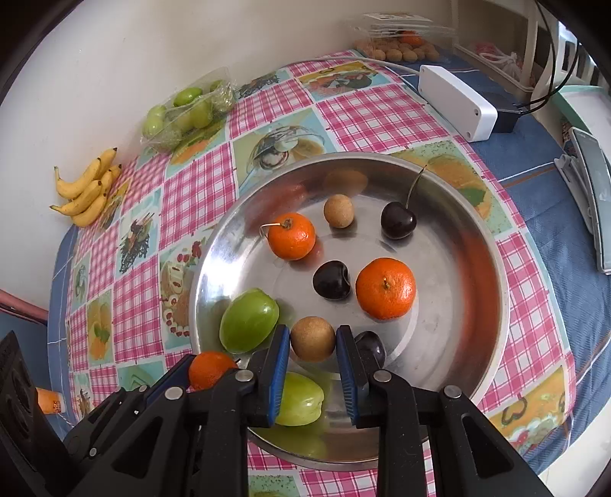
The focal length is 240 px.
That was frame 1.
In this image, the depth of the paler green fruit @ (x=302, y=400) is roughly 13 cm.
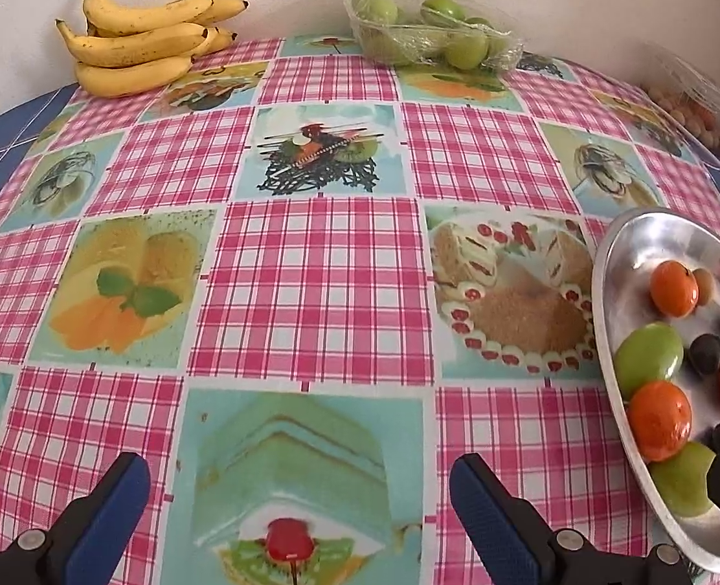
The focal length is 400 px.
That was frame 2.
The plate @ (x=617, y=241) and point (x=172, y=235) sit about 28 cm from each other.
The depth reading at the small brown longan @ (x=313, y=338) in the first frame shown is 12 cm.
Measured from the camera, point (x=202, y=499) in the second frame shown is 15 cm away.
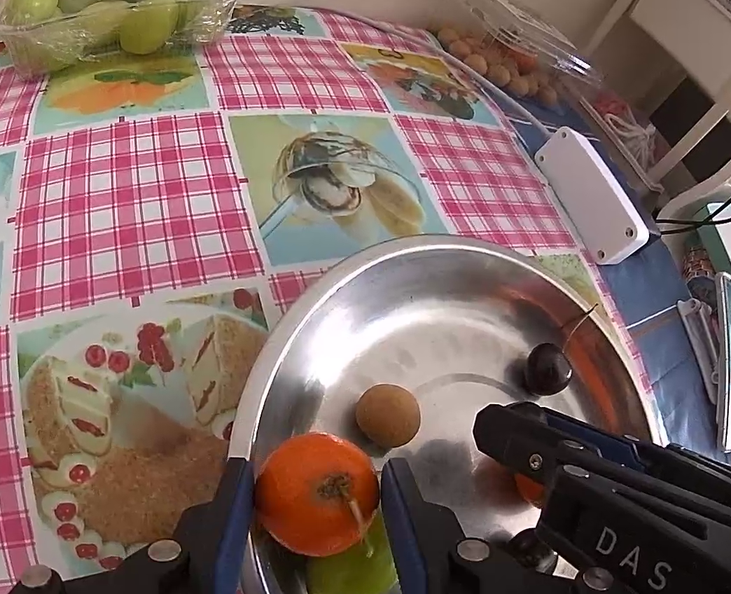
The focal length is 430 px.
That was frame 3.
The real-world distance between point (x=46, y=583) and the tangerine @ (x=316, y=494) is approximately 7 cm.
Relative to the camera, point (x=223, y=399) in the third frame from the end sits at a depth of 7 cm.
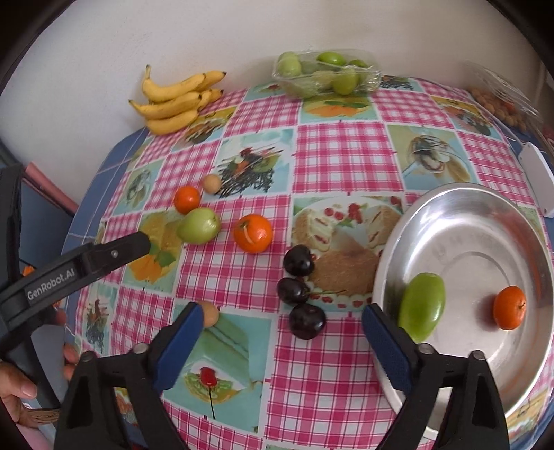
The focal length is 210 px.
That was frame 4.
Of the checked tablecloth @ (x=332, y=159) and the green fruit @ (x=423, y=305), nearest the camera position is the green fruit.
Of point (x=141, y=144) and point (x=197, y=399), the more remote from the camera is point (x=141, y=144).
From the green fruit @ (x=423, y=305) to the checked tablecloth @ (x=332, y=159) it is 19 cm.
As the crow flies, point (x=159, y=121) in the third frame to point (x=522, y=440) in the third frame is 25 cm.
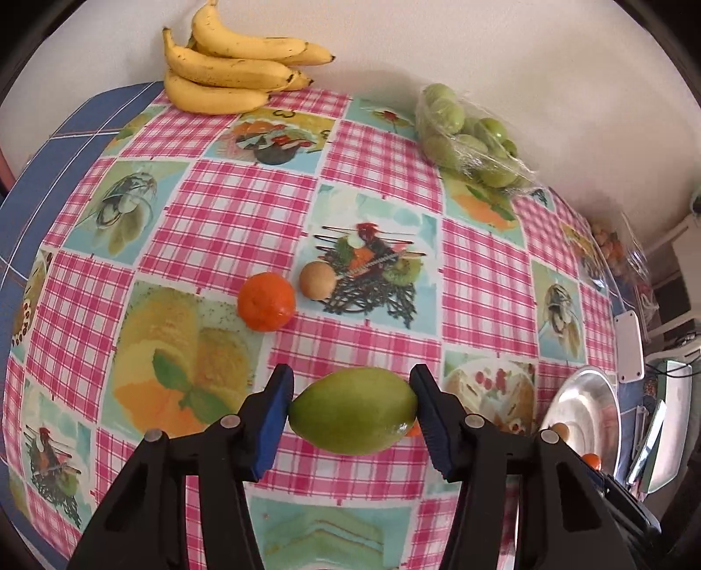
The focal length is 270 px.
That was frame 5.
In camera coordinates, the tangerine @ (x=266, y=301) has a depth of 15 cm.
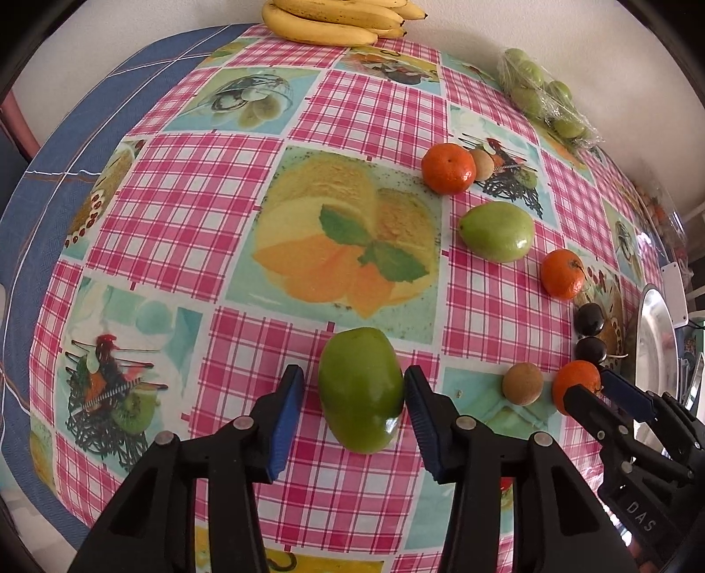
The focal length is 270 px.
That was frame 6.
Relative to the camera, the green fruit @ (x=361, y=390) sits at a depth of 10 cm.
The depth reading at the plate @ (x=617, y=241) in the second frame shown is 20 cm.
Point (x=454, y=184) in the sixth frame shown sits 15 cm from the camera.
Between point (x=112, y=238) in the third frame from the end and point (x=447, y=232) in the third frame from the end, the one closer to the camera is point (x=447, y=232) in the third frame from the end.
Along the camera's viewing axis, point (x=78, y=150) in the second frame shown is 31 cm out.
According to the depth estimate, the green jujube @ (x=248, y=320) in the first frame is 16 cm from the camera.
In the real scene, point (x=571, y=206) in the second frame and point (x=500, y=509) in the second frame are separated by 25 cm, point to point.
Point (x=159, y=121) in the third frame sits 22 cm from the camera.
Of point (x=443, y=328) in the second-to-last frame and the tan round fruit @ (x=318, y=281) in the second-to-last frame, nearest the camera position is the tan round fruit @ (x=318, y=281) in the second-to-last frame.
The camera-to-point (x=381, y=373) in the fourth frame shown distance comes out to 11 cm.
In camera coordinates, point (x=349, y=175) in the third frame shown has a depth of 25 cm.
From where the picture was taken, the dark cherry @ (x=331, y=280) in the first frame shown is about 16 cm away.
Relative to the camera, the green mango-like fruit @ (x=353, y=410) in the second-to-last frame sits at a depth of 9 cm.
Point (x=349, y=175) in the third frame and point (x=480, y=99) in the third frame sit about 21 cm from each other.
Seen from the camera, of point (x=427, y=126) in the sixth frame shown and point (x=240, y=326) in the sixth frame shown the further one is point (x=427, y=126) in the sixth frame shown.
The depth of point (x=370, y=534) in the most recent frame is 11 cm.
